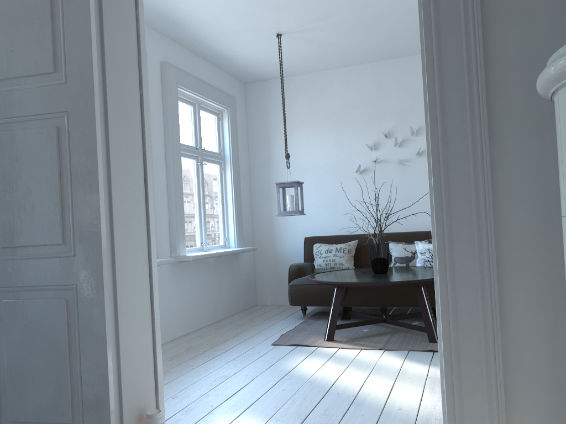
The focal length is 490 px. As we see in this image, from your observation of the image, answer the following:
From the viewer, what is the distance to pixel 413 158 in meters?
5.51

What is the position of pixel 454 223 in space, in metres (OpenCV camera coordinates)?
(0.54, 0.01, 1.55)

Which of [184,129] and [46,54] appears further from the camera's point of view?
[184,129]

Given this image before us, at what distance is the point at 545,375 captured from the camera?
1512mm

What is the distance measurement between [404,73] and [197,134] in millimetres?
2435

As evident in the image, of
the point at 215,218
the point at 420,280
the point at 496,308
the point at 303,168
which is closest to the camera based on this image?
the point at 496,308

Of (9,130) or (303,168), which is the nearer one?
(9,130)

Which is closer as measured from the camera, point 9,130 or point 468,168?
point 468,168

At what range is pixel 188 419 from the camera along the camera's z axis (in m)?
2.52

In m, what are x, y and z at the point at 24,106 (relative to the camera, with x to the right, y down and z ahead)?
(-1.09, -0.48, 2.07)

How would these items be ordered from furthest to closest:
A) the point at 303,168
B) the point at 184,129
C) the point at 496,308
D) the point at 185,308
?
the point at 303,168
the point at 184,129
the point at 185,308
the point at 496,308

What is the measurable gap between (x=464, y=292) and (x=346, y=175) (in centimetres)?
431

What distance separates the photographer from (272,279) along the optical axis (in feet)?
20.1

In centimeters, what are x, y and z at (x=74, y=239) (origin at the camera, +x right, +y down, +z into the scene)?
(-86, 8, 202)

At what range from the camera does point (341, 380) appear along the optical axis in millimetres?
3011

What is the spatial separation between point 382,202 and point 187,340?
269 centimetres

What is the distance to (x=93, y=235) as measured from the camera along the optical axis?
200 centimetres

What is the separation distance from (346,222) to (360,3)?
8.16ft

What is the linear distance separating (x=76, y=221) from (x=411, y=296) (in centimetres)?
334

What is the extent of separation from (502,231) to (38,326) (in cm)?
183

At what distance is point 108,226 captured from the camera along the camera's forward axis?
6.76 ft

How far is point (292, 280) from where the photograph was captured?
516 cm

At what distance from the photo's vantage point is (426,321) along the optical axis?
12.6 feet
